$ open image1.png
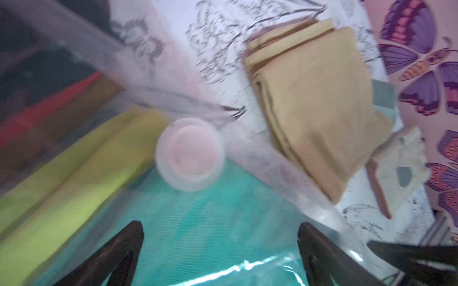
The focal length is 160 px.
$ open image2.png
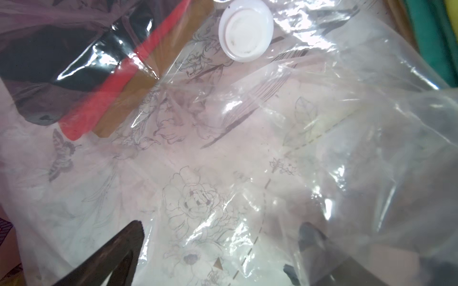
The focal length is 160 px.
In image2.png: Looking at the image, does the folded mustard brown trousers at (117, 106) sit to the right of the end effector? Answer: No
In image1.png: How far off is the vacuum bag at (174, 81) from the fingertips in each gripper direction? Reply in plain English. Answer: Roughly 6.8 centimeters left, 5.4 centimeters up and 18.0 centimeters forward.
